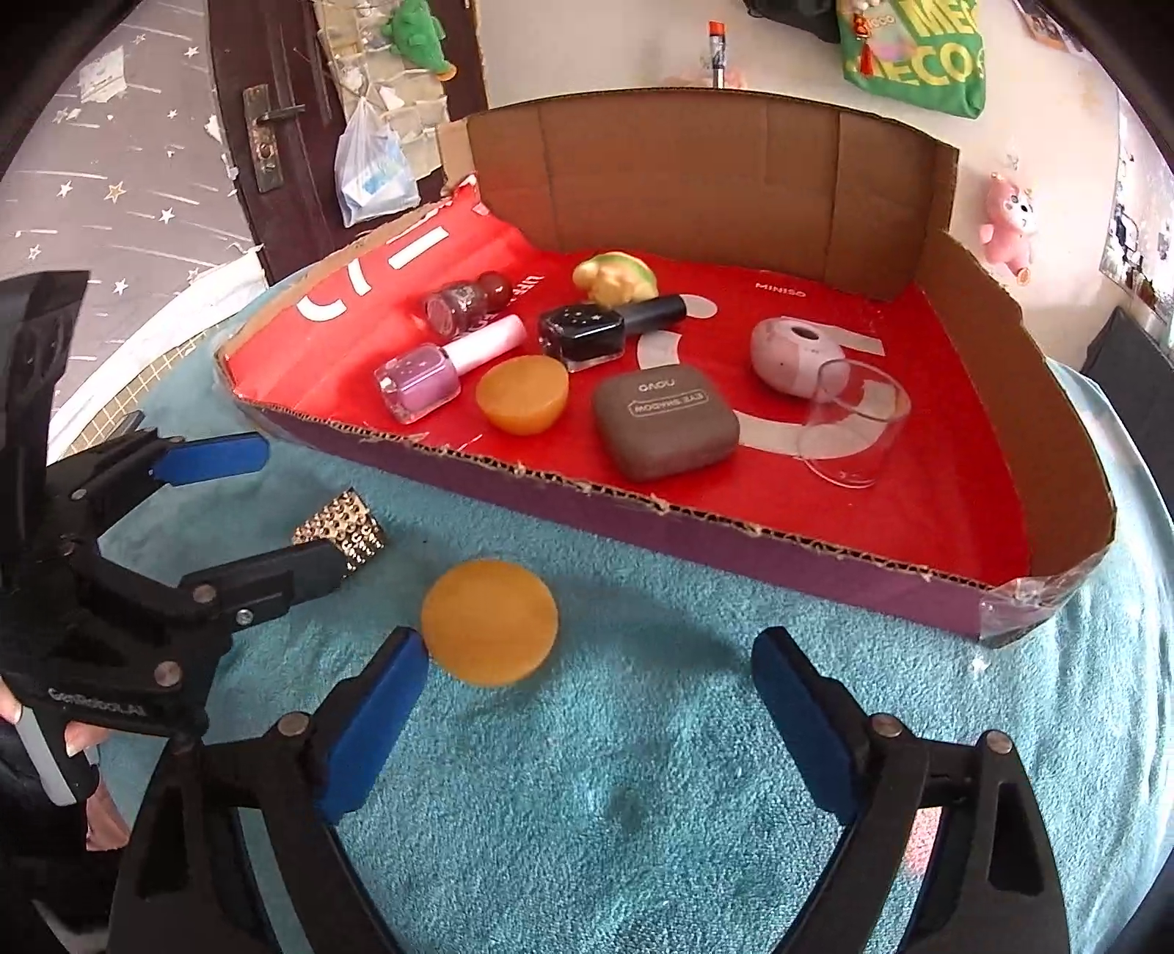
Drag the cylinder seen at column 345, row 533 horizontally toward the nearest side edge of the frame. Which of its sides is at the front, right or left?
left
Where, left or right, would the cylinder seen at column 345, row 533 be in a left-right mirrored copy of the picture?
right
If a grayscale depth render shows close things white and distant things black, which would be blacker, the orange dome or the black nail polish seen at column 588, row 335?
the black nail polish
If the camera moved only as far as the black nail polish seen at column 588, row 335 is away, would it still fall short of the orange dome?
no
